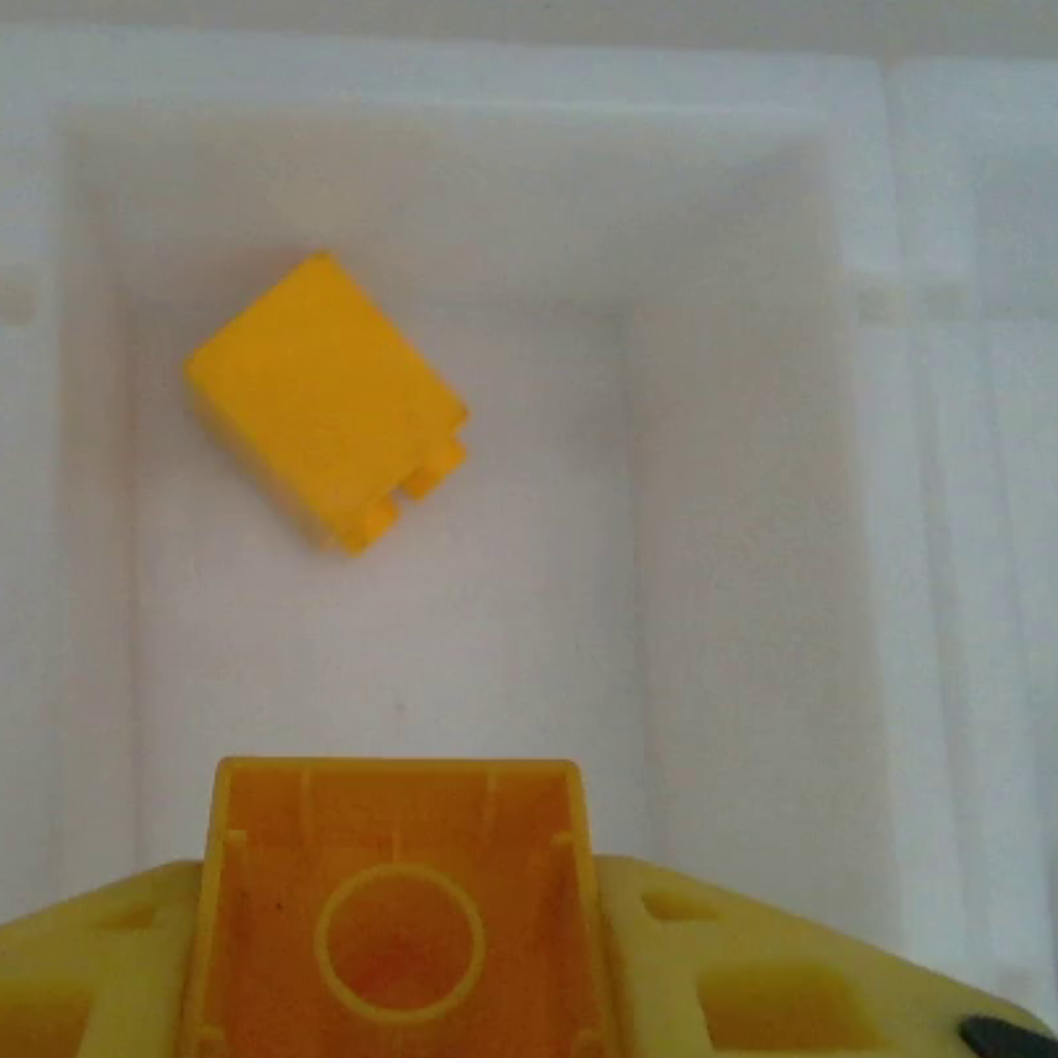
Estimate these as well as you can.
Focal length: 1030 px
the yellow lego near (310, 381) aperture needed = 45 mm
